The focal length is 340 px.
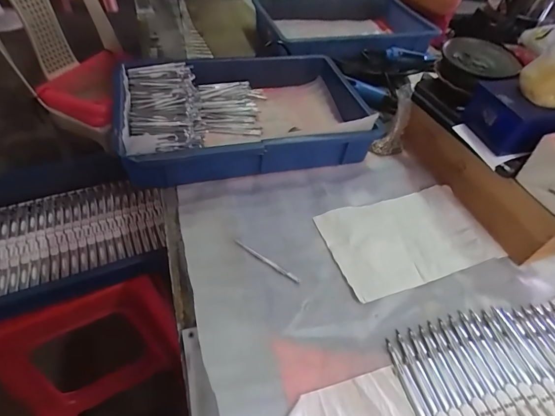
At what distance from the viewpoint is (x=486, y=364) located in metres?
0.400

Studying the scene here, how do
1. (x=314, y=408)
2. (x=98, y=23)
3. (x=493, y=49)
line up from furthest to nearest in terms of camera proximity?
1. (x=98, y=23)
2. (x=493, y=49)
3. (x=314, y=408)

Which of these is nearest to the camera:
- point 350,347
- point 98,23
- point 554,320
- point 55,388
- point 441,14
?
point 350,347

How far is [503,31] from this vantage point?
143.5 centimetres

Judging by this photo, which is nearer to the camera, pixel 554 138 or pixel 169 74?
pixel 554 138

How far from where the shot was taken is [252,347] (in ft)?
1.234

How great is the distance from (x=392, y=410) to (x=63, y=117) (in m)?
1.158

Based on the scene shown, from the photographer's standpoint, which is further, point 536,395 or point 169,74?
point 169,74

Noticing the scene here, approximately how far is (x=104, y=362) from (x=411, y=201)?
2.321 ft

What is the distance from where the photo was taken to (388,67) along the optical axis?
847mm

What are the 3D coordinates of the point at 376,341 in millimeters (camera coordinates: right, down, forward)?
(118, 160, 409)

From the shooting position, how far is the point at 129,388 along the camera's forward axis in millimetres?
832

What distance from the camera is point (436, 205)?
569mm

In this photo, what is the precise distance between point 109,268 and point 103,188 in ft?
0.911

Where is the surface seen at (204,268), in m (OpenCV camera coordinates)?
(-0.093, 0.078, 0.439)

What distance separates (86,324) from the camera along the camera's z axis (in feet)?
2.092

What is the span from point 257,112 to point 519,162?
0.451 m

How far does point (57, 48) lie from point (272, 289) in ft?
4.191

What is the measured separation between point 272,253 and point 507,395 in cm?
31.4

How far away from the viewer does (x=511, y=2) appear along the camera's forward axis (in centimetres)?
161.1

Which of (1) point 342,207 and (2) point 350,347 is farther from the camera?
(1) point 342,207

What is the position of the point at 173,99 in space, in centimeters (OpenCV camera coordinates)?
(-17.8, -18.6, 58.5)

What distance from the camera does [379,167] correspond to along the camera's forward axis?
2.061ft
